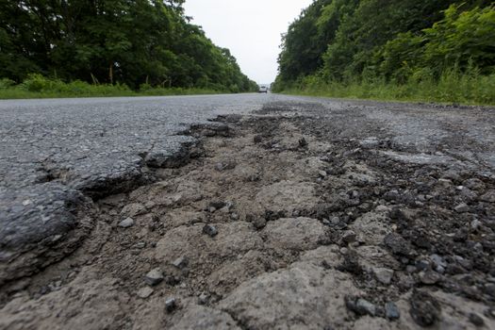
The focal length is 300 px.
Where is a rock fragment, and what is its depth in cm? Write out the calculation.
Location: (424, 308)
Opposite edges: (414, 290), (433, 324)
Apparent size = sqrt((433 - 414)^2 + (324 - 290)^2) = 39 px
Real size: about 4.0 cm
Distance = focal length * real size / apparent size = 300 * 4.0 / 39 = 30.8 cm
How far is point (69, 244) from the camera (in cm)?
42.6
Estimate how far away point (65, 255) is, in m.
0.41
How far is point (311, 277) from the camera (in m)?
0.36
